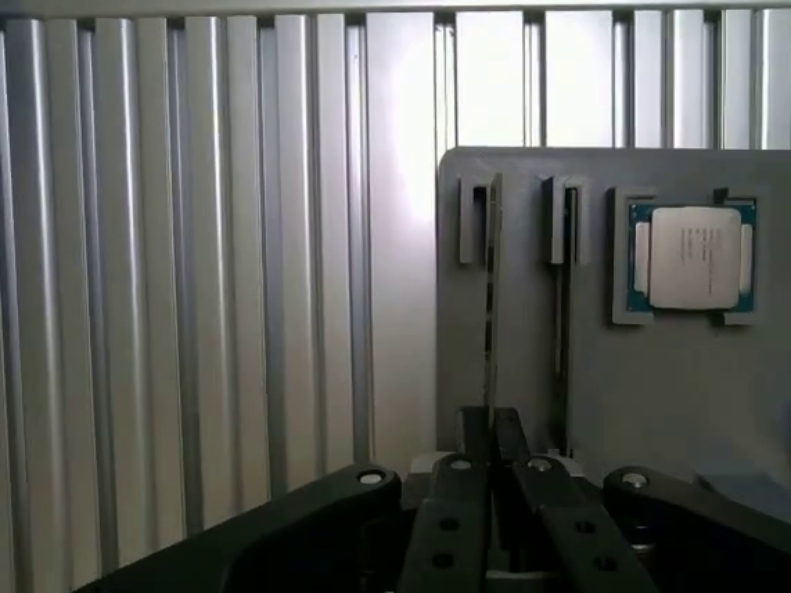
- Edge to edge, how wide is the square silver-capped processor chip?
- 37mm
